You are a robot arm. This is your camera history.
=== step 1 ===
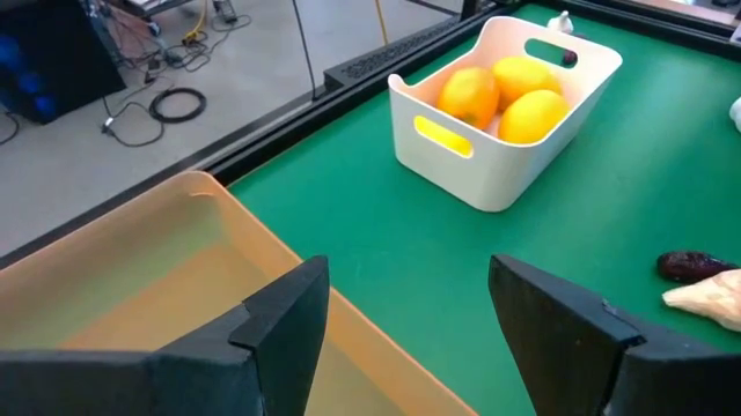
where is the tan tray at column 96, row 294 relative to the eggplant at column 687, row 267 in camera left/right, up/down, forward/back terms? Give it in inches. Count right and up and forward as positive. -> [-16.3, -0.6, -0.6]
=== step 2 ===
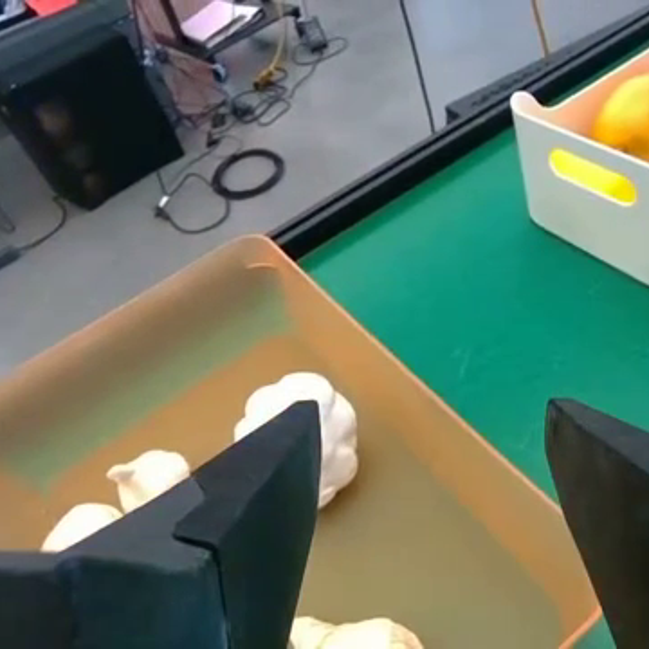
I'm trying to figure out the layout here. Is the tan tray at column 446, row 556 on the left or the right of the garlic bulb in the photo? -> right
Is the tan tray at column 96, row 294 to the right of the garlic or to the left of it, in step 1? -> left
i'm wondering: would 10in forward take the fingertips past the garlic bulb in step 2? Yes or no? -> yes
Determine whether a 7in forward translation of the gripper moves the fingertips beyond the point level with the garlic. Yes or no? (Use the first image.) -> yes
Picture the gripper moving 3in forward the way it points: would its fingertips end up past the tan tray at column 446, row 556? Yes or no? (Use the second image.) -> no
